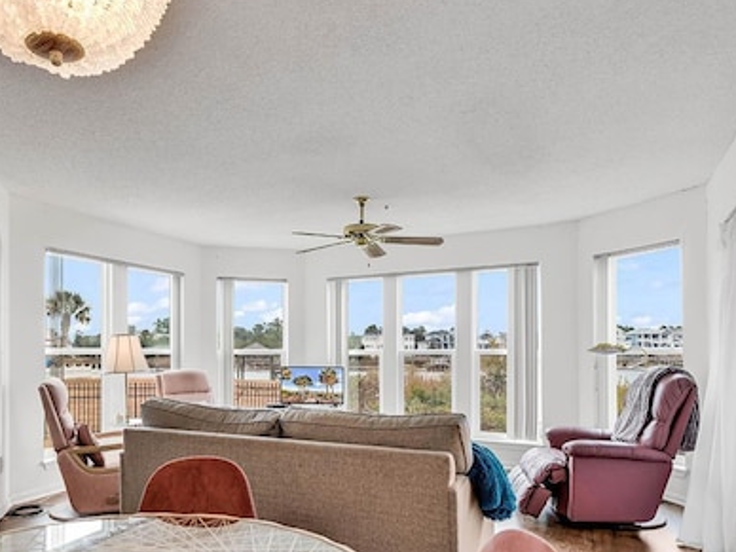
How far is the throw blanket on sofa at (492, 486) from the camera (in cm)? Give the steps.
Endpoints: (476, 442), (502, 522)
Real size ≈ 41.1 cm
Apparent size = √((502 − 476)² + (522 − 442)²) = 84 px
Focal length ≈ 550 px
Depth = focal length × real size / apparent size = 550 × 41.1 / 84 = 269.1 cm
